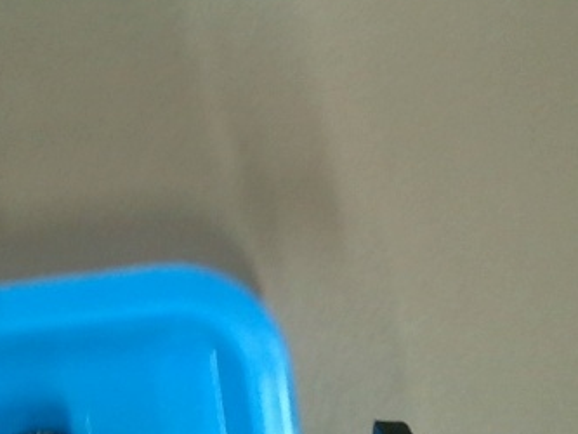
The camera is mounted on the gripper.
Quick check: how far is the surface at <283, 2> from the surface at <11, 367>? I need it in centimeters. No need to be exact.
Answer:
16 centimeters.
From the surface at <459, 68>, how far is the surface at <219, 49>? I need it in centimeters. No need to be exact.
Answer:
8 centimeters.
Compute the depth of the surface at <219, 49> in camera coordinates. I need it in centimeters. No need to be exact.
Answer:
23 centimeters.
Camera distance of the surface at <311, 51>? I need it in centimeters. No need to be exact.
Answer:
23 centimeters.
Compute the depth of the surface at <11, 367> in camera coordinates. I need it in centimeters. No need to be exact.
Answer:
23 centimeters.
